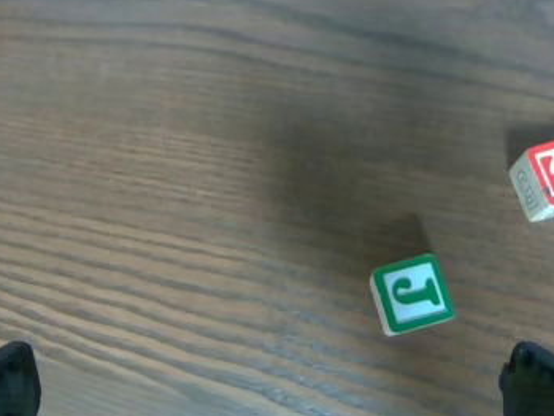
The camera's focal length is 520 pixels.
How much space is there between your fingertips and the green block near x=408, y=283? Round it.
15 cm
